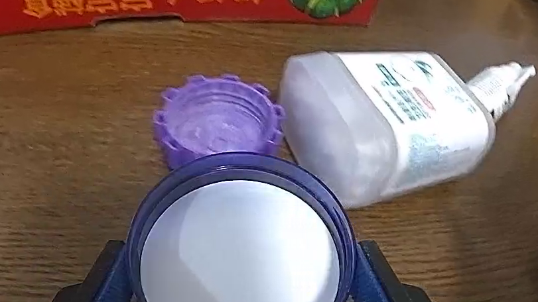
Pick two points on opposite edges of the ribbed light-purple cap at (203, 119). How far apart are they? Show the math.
Real size ≈ 5.4 cm
Endpoints: (153, 126), (281, 109)
Apparent size = √((281 − 153)² + (126 − 109)²) = 129 px
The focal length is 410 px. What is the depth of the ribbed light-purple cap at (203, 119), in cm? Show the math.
Depth = focal length × real size / apparent size = 410 × 5.4 / 129 = 17.2 cm
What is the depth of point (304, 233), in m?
0.122
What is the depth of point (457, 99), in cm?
15.9
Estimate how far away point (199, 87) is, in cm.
18.0
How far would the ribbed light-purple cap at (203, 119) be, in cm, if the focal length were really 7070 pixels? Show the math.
Depth = focal length × real size / apparent size = 7070 × 5.4 / 129 = 296.0 cm
